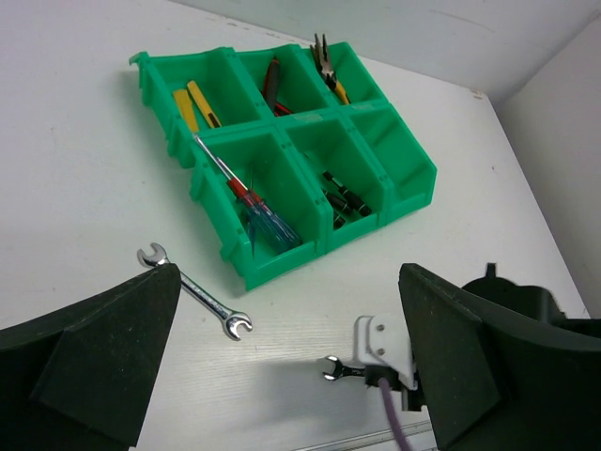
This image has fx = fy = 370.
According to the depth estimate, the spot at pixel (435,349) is 11 centimeters from the camera.
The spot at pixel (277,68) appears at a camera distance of 58 centimeters.
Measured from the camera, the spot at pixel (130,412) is 11 centimeters away.
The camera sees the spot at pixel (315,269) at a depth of 50 centimeters.
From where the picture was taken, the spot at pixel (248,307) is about 44 centimeters away.
